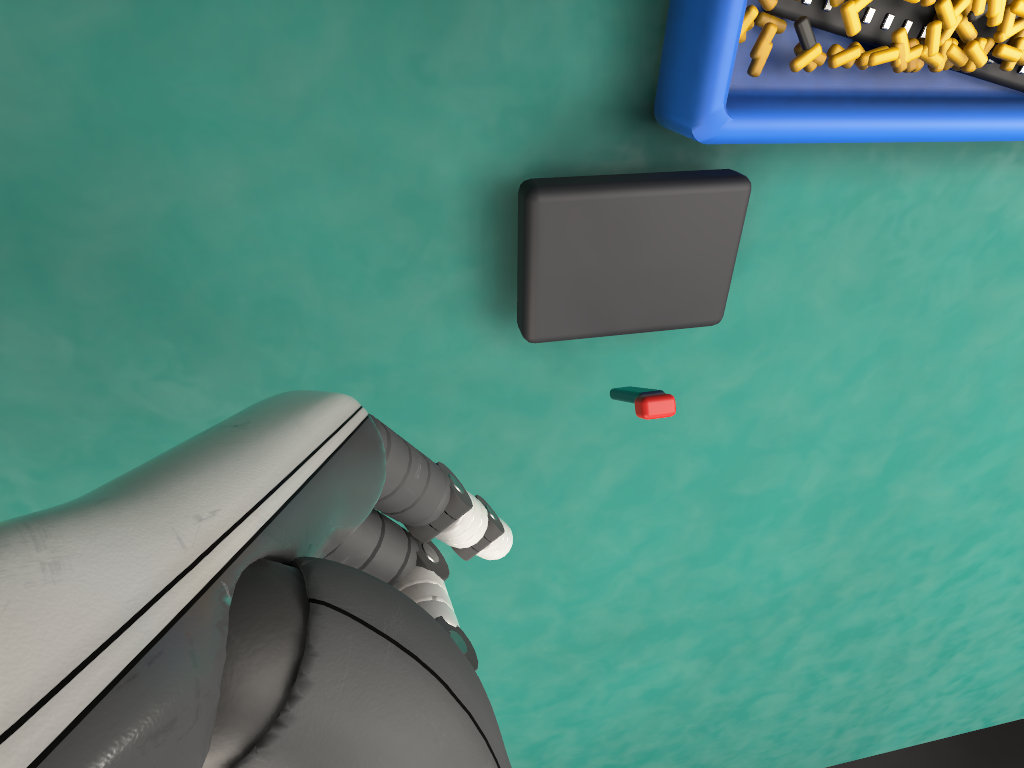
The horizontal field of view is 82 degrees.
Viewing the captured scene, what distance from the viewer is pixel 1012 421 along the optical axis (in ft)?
1.937

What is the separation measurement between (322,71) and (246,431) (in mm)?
260

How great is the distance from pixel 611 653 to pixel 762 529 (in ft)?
0.735

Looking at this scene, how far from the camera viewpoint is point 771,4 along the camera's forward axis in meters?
0.310

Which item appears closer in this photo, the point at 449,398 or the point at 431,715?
the point at 431,715

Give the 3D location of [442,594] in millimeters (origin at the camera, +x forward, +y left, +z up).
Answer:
(206, 24, -74)

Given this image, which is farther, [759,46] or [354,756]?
[759,46]

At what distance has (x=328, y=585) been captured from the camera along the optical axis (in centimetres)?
9.9

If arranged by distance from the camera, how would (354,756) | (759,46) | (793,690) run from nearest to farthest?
(354,756)
(759,46)
(793,690)

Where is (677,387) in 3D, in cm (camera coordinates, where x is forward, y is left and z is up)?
(47.7, -13.4, -0.3)

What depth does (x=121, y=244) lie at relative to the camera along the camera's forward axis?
33.5cm

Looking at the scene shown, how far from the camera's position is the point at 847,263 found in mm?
445

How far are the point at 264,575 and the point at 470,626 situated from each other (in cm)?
53.7

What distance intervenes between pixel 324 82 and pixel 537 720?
712 millimetres

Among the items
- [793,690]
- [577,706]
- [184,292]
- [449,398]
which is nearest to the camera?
[184,292]

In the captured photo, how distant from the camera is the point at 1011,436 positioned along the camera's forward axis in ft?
1.980

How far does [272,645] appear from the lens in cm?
8.9

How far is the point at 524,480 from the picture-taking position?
0.498 meters

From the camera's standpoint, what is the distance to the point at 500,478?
49.1 cm

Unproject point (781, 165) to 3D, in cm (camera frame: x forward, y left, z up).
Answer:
(39.1, -18.0, 14.6)

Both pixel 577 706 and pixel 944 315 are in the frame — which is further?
pixel 577 706

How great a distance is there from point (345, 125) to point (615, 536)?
16.49 inches

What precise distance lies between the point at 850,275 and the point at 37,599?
0.508 meters
